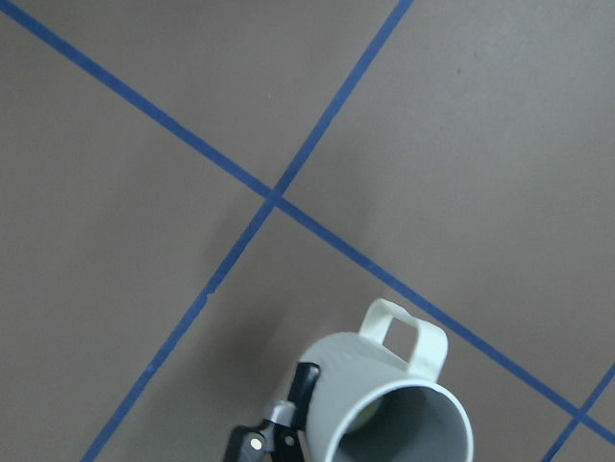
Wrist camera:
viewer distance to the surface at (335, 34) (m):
0.386
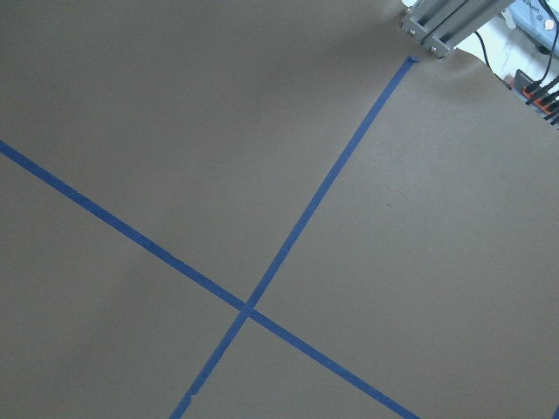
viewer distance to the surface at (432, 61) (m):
0.489
